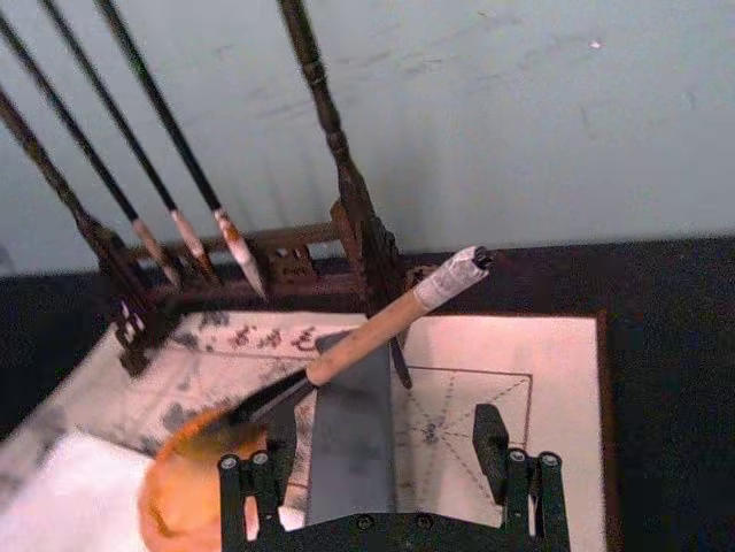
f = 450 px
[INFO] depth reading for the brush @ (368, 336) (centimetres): 21.9
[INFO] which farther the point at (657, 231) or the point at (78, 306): point at (78, 306)
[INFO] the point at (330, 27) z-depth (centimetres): 33.8
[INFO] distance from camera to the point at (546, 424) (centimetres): 26.2
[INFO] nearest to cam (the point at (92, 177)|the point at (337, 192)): point at (337, 192)
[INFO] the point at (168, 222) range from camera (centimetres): 54.8
